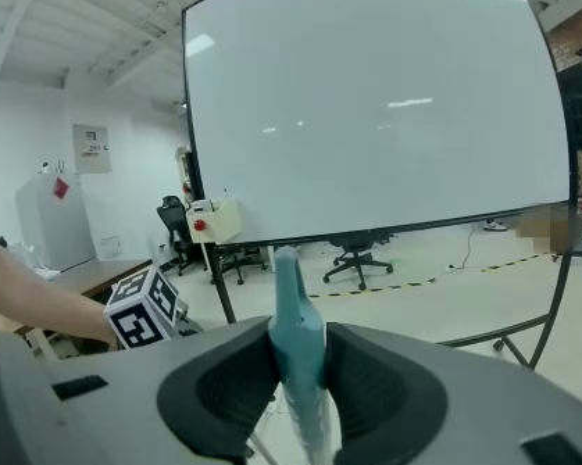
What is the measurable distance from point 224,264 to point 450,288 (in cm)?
242.3

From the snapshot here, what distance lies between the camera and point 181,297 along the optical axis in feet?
6.948

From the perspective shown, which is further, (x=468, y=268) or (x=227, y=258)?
(x=227, y=258)

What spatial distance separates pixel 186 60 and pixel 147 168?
2.800 m

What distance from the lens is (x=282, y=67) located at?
0.457 metres

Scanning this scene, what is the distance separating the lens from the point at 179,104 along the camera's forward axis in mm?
3193

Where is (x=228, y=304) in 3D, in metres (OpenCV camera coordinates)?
(-0.226, 0.261, 0.732)

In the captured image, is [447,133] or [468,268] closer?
[447,133]

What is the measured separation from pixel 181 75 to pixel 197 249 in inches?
101.57

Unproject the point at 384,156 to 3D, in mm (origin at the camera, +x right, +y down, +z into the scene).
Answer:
(227, -186, 462)

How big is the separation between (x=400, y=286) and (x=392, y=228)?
1326 mm

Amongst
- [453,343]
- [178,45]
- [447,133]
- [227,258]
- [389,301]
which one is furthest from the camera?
[227,258]

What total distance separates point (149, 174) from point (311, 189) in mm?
3122

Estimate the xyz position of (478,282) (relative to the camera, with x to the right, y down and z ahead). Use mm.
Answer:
(1465, 424, 1284)

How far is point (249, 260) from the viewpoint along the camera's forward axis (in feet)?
8.920

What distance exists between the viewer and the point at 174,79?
243.9 centimetres

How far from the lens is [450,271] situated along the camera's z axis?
1554 mm

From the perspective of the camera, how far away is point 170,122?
3089mm

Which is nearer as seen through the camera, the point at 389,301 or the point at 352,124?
the point at 352,124

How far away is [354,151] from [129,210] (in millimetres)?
2932

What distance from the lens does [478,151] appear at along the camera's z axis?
39.0 centimetres

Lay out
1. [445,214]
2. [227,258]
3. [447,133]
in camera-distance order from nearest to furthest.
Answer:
[447,133], [445,214], [227,258]

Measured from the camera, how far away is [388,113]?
0.428m
